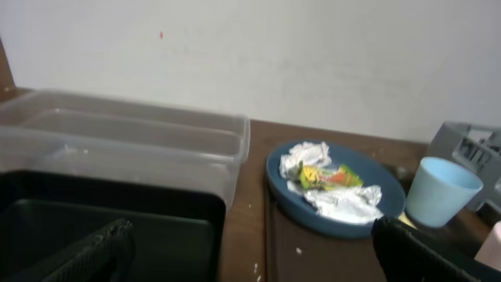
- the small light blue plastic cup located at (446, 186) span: 10.2 centimetres
